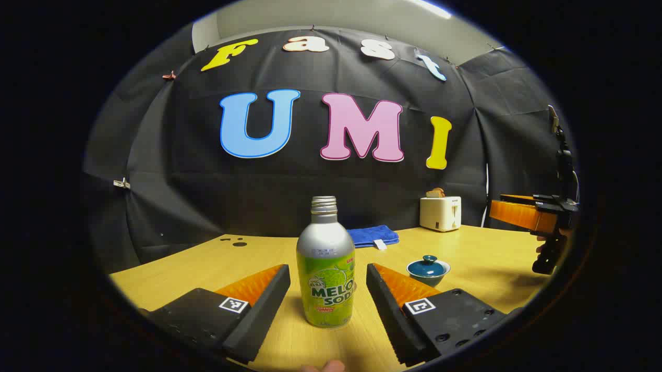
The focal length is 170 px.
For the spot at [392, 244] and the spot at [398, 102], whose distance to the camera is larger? the spot at [398, 102]
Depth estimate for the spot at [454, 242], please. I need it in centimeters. 38 cm
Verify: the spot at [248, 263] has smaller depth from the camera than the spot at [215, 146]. yes
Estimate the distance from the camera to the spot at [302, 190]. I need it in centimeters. 49 cm
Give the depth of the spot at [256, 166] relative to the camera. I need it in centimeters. 45 cm
